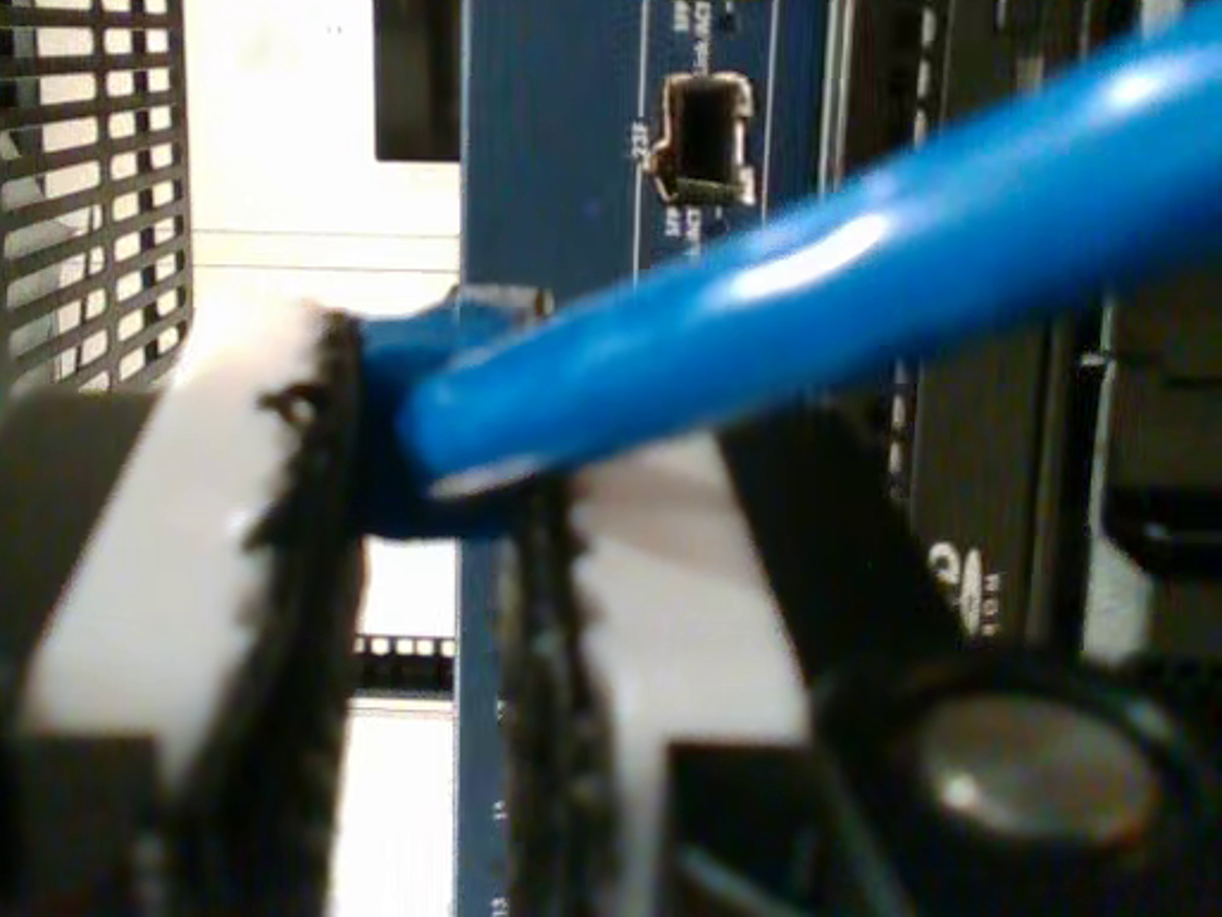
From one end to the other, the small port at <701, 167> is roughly 1.6 centimetres.
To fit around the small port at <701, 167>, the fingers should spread 1.1 centimetres.
